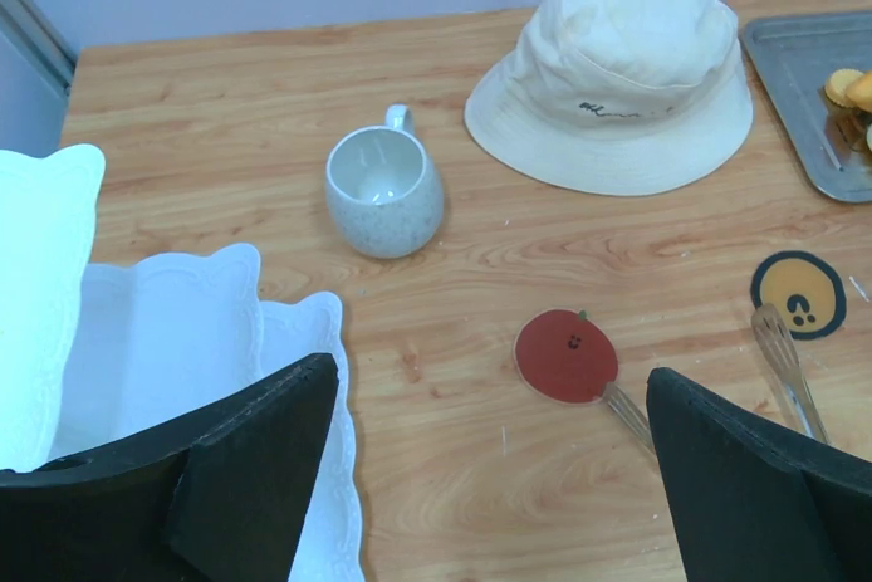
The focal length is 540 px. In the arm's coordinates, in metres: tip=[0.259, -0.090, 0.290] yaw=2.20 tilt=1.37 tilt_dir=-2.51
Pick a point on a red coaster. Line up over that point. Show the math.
Red coaster: at (564, 356)
Spot straight below the gripper: (487, 514)
Offset right in the picture: about 0.060 m
Offset up in the picture: about 0.123 m
Picture right, in the arm's axes = (cos(yaw), sin(yaw)) = (cos(2.20), sin(2.20)) = (-0.589, 0.808)
Picture up, in the arm's axes = (-sin(yaw), cos(yaw)) = (-0.808, -0.589)
Move = offset right * picture right + offset up * picture up = 0.060 * (-0.589, 0.808) + 0.123 * (-0.808, -0.589) = (-0.135, -0.024) m
Target = tip + move = (0.259, -0.090) + (-0.135, -0.024) = (0.124, -0.114) m
Distance to move = sqrt((-0.135)^2 + (-0.024)^2) = 0.137 m
Already lined up (within 0.02 m)? 0.137 >= 0.02, so no
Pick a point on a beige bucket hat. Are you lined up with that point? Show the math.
Beige bucket hat: at (617, 82)
Spot straight below the gripper: (487, 514)
Offset right in the picture: about 0.100 m
Offset up in the picture: about 0.327 m
Picture right, in the arm's axes = (cos(yaw), sin(yaw)) = (cos(2.20), sin(2.20)) = (-0.589, 0.808)
Picture up, in the arm's axes = (-sin(yaw), cos(yaw)) = (-0.808, -0.589)
Move = offset right * picture right + offset up * picture up = 0.100 * (-0.589, 0.808) + 0.327 * (-0.808, -0.589) = (-0.323, -0.112) m
Target = tip + move = (0.259, -0.090) + (-0.323, -0.112) = (-0.064, -0.202) m
Distance to move = sqrt((-0.323)^2 + (-0.112)^2) = 0.342 m
Lined up (within 0.02 m)? 0.342 >= 0.02, so no
